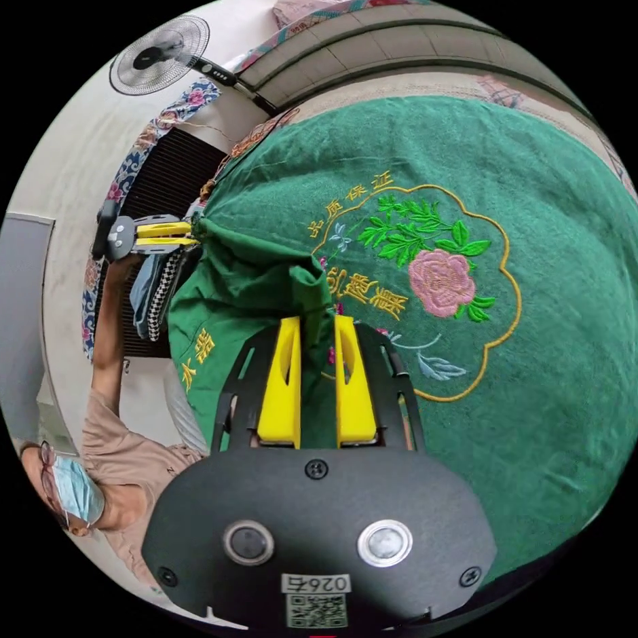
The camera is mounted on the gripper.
- does the surface at 401,311 sit closer to the lens than the surface at 457,351 does
- No.
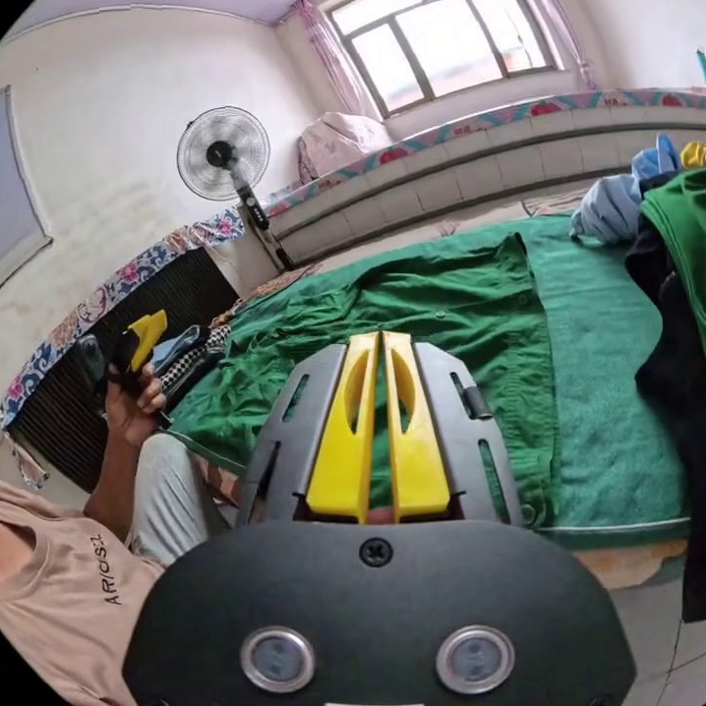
- does the surface at 499,121 sit closer to the lens than the surface at 215,193 does
- Yes.
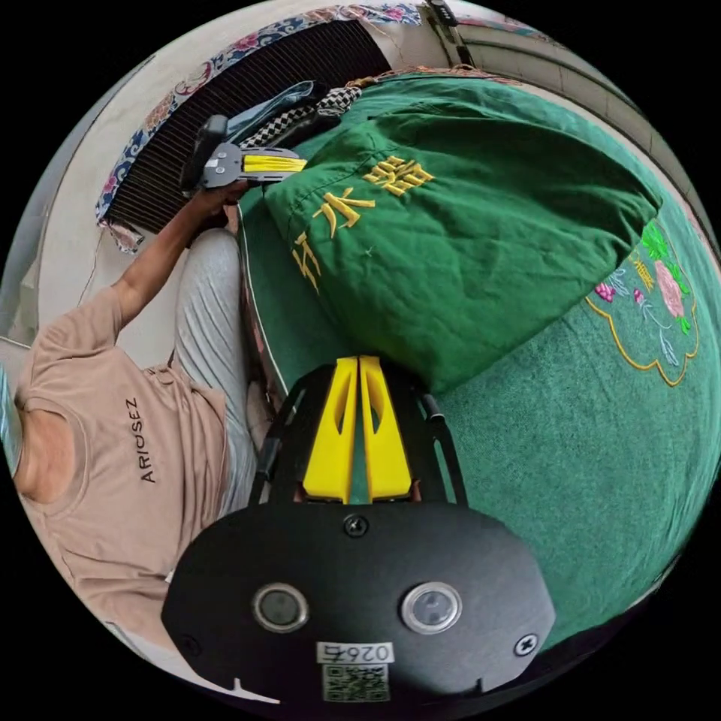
- does the surface at 396,463 sit closer to the lens than the surface at 547,350 does
- Yes.
